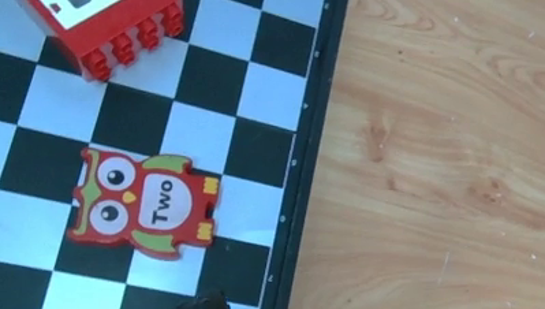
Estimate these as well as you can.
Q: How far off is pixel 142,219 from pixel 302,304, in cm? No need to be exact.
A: 11 centimetres
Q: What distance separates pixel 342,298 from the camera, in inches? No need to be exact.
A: 14 inches
